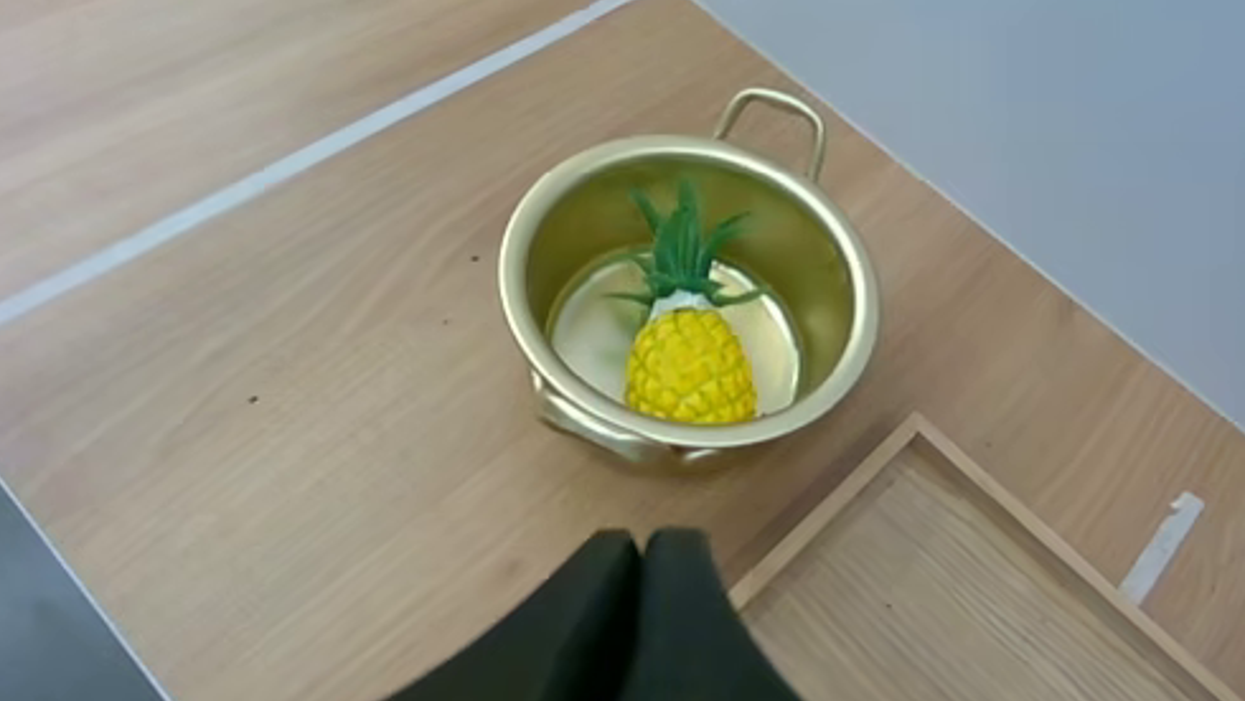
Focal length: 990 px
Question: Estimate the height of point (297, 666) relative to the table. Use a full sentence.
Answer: Point (297, 666) is 0.000 m above the table.

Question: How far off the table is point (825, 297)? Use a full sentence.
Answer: Measured up from the table, point (825, 297) is at 0.042 m.

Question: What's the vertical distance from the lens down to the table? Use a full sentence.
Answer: The camera is 0.411 m above the table.

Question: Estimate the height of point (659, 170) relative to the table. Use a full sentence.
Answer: Measured up from the table, point (659, 170) is at 0.061 m.

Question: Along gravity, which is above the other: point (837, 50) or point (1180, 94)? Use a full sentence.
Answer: Of point (837, 50) and point (1180, 94), point (1180, 94) is higher.

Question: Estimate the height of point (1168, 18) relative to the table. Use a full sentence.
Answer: Point (1168, 18) is 0.172 m above the table.

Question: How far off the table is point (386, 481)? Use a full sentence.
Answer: Point (386, 481) is 0.000 m above the table.

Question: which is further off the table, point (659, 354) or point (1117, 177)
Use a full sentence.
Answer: The one that's higher is point (1117, 177).

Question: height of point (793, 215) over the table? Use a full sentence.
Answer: Point (793, 215) is 0.059 m above the table.

